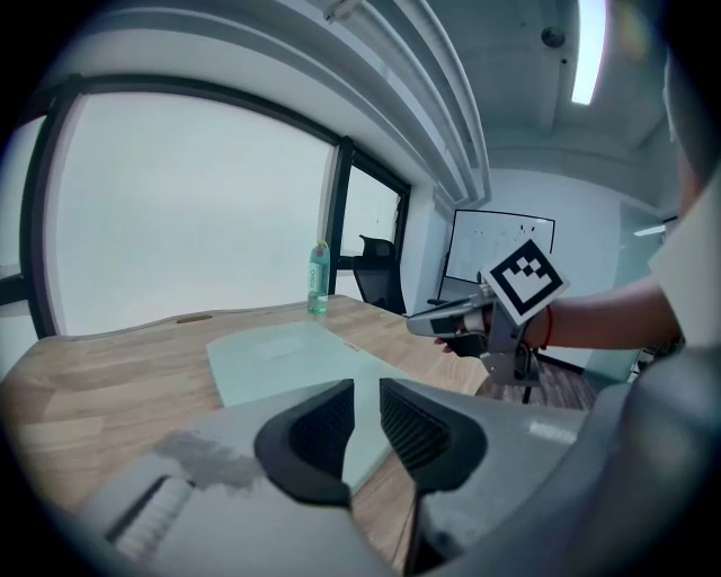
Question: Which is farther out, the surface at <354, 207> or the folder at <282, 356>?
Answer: surface at <354, 207>

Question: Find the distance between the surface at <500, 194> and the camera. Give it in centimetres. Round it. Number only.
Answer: 173

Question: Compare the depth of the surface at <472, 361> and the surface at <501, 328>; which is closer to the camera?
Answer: surface at <501, 328>

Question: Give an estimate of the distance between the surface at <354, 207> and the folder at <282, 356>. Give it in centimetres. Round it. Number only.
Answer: 120

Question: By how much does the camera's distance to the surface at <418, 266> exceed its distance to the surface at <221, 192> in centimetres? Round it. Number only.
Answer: 104

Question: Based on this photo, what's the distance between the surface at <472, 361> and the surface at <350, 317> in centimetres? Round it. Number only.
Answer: 43

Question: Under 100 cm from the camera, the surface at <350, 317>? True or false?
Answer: True

